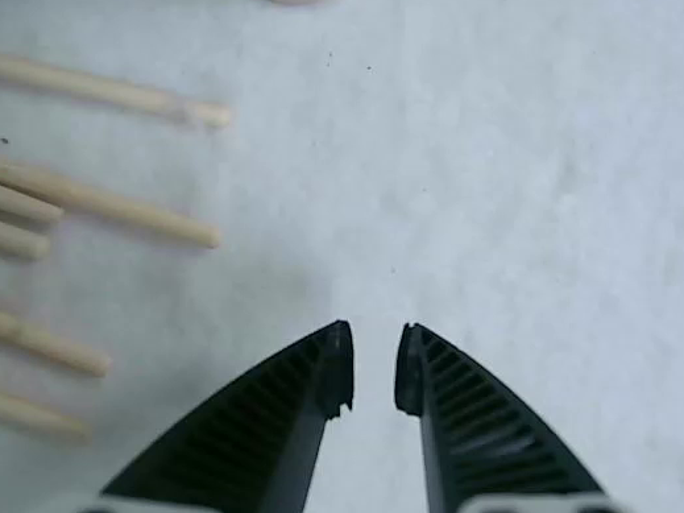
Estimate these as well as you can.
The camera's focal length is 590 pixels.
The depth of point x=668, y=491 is 8.0in.
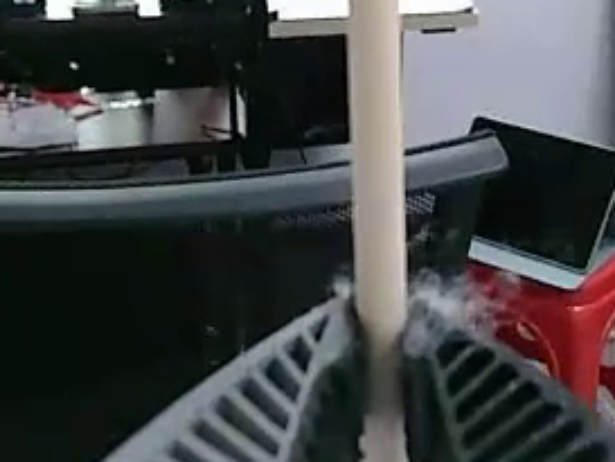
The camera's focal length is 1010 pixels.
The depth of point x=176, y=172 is 49.1in.
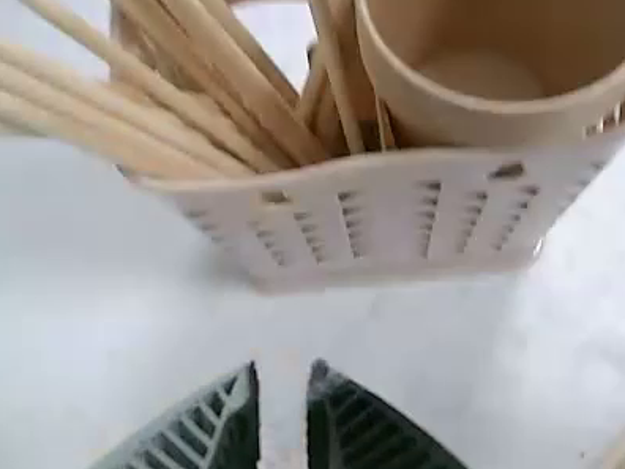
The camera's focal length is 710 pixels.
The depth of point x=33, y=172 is 14.6in.
